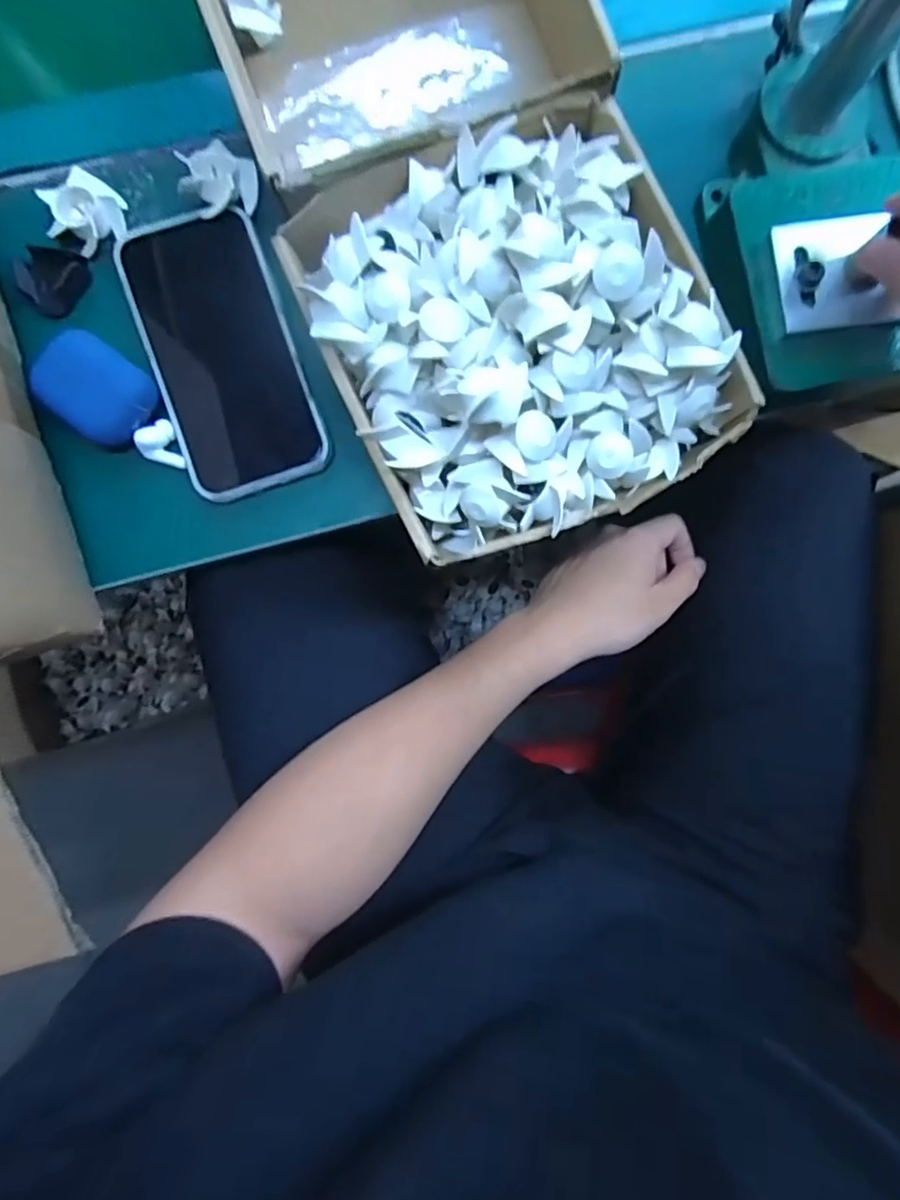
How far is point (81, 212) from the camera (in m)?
0.35
